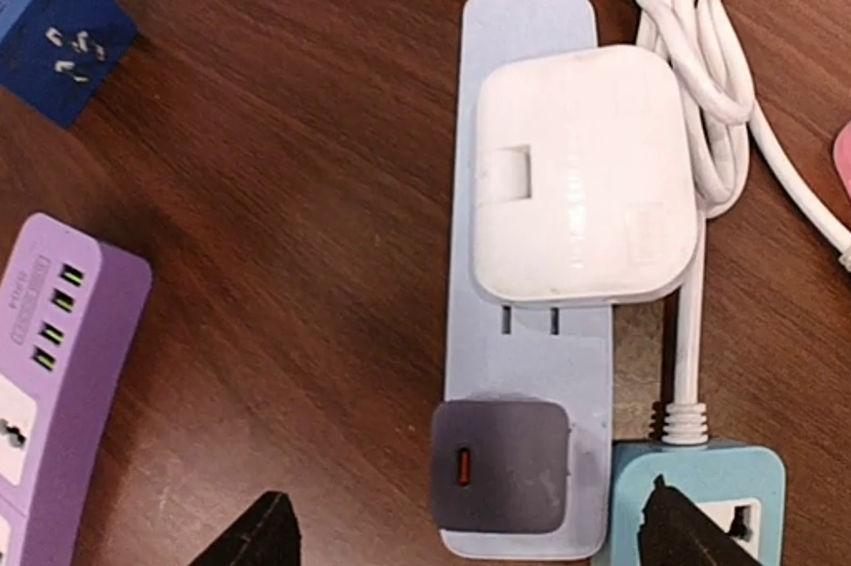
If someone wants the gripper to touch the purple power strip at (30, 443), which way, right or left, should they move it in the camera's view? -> left
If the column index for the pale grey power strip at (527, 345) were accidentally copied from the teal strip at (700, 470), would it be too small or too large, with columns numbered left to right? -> too large
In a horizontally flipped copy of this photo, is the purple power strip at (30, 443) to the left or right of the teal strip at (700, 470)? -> right
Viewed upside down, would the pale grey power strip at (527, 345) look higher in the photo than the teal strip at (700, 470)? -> no
